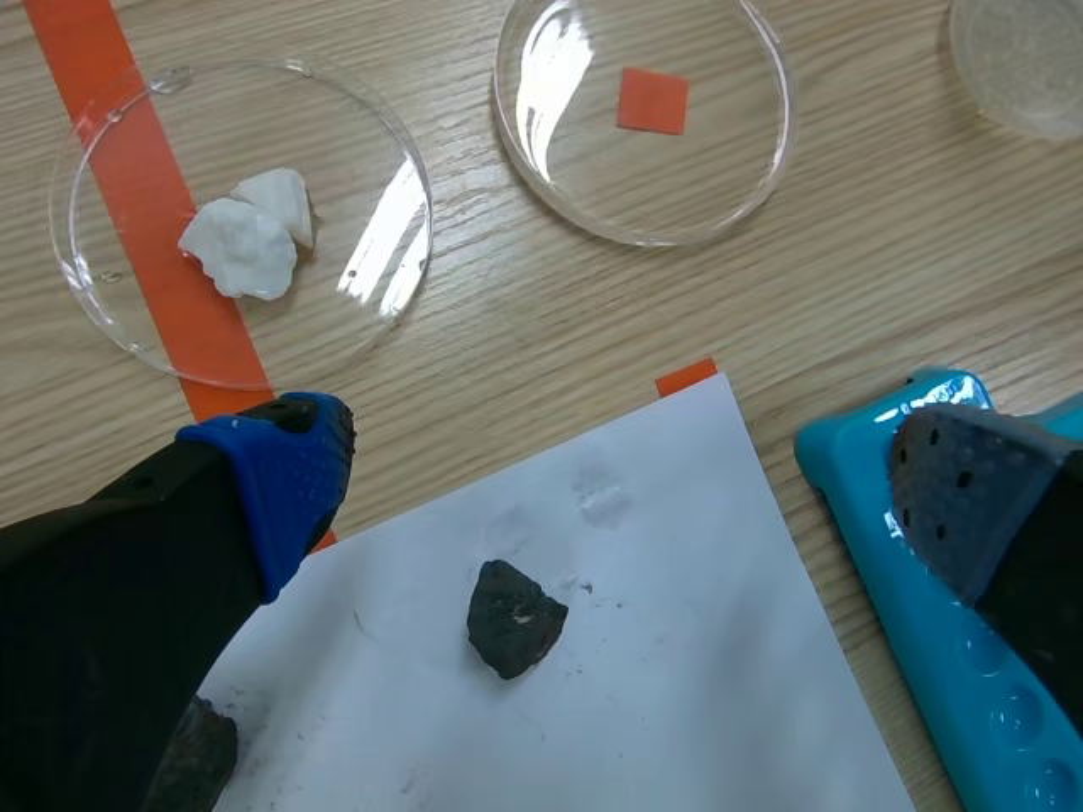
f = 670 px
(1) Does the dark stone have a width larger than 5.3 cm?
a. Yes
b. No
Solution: b.
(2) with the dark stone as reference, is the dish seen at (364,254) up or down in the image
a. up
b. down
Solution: a.
